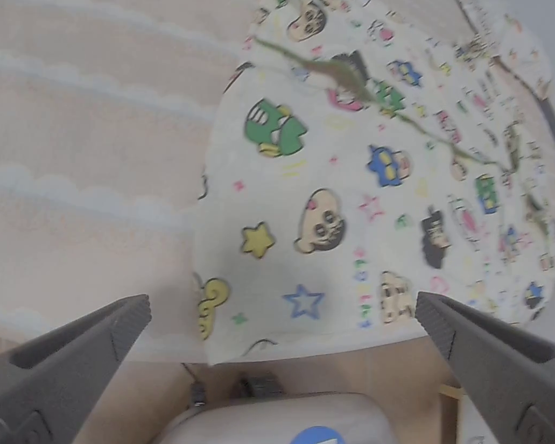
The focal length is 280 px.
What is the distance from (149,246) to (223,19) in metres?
0.207

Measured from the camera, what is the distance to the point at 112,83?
6.23 inches

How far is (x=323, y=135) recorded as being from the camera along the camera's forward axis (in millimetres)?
214

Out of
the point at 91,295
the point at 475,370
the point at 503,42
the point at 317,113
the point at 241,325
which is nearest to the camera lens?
the point at 475,370

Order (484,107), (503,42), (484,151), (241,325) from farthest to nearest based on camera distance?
1. (503,42)
2. (484,107)
3. (484,151)
4. (241,325)

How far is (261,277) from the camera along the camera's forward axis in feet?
0.575

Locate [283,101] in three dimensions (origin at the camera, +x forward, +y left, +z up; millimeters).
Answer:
(205, -5, 94)

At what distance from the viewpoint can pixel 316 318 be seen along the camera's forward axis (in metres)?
0.185

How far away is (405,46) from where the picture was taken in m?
0.314

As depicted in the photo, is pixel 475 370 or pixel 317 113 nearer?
pixel 475 370

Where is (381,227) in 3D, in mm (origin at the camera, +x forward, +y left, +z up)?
(222, -85, -6)

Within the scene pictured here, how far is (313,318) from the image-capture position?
0.184 m

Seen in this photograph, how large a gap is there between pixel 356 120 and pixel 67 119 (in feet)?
0.746

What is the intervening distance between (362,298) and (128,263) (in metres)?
0.156

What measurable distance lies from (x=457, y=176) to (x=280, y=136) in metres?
0.224

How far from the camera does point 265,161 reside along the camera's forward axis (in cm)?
18.9

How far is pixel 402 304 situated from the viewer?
0.217 meters

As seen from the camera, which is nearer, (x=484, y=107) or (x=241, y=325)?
(x=241, y=325)

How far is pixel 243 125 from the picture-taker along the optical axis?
18.7 cm

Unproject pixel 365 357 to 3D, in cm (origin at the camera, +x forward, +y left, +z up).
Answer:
(69.7, -22.5, -36.0)

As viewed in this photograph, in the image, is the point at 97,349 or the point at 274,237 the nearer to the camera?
the point at 97,349

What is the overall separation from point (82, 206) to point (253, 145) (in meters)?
0.116
